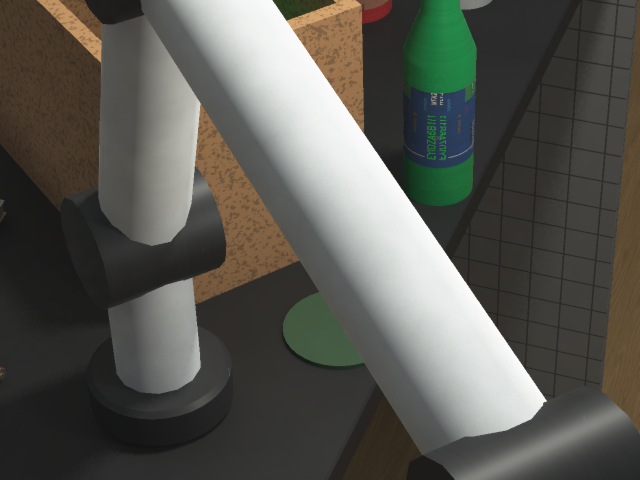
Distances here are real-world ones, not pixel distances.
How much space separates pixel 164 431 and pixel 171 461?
2.2 cm

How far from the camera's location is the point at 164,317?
4.096 feet

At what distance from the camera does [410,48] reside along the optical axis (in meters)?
1.44

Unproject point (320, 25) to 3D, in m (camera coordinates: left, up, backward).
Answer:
(0.000, 0.161, -1.338)

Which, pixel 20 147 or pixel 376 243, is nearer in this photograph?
pixel 376 243

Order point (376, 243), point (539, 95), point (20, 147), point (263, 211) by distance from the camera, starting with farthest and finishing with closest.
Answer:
point (539, 95), point (20, 147), point (263, 211), point (376, 243)

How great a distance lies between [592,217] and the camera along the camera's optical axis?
230.5 cm

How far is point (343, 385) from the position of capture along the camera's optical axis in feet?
4.40

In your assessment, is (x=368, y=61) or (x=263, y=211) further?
(x=368, y=61)

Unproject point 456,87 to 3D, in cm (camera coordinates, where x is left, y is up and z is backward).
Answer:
(-11.1, 12.4, -144.0)

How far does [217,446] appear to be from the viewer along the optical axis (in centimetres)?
129.6

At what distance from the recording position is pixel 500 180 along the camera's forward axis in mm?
2323

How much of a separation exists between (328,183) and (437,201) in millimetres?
635

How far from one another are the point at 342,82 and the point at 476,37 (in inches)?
14.57

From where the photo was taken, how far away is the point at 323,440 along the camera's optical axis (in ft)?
4.26

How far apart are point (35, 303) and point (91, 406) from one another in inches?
5.71

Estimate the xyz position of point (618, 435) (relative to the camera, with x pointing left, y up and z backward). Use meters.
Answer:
(-0.134, -0.088, -0.800)

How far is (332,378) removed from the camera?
4.424 ft

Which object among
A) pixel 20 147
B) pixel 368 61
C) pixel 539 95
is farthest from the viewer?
pixel 539 95

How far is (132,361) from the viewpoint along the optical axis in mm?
1276

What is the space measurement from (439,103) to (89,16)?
0.34 m

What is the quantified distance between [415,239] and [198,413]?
45.8 centimetres
